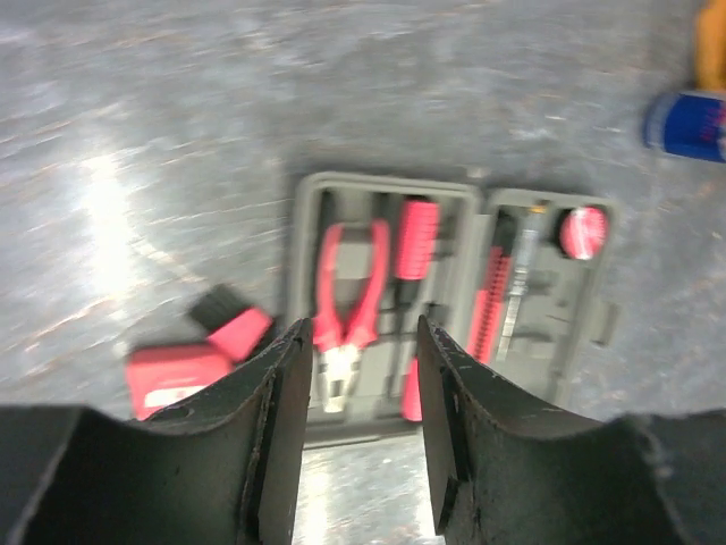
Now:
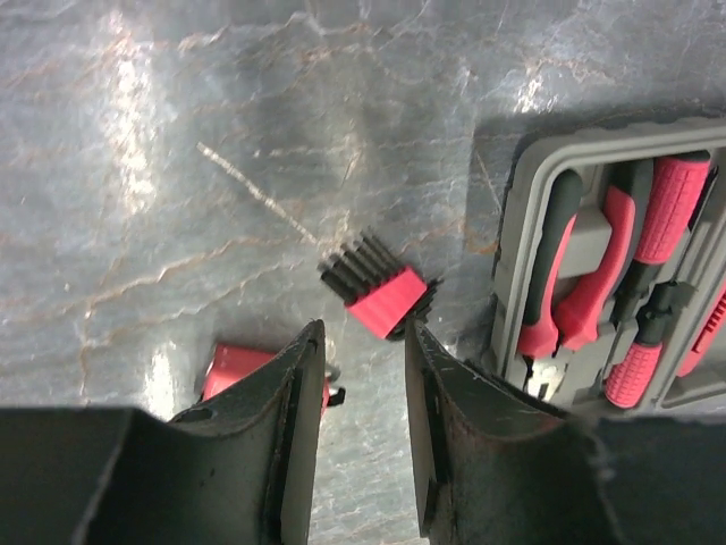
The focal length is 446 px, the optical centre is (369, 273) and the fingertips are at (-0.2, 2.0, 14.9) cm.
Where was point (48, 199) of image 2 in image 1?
[8, 263]
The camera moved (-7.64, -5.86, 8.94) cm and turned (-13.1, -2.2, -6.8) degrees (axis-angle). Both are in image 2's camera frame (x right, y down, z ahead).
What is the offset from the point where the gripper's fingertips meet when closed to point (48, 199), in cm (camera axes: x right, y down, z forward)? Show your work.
Match in image 1: (8, 263)
Lens distortion: small
Without the rotation = (8, 263) rotated by (13.1, 2.2, 6.8) degrees = (31, 118)
Parallax in y = 118 - 199 = -81 px
Pixels from centre = 118 - 273 = -155 px
Depth = (focal length * move down - pixels from centre * move ahead) / parallax = (446 * (-5.86) - (-155) * 8.94) / (-81) = (-2613.56 - (-1385.7)) / (-81) = -1227.86 / (-81) = 15.2 cm
Right of the camera: about -11.1 cm
Down from the camera: about -2.6 cm
From the fingertips = (right, down, depth) - fingertips = (-11.1, -2.6, 15.2) - (-0.2, 2.0, 14.9) = (-10.9, -4.6, 0.3) cm
Between the fingers? no
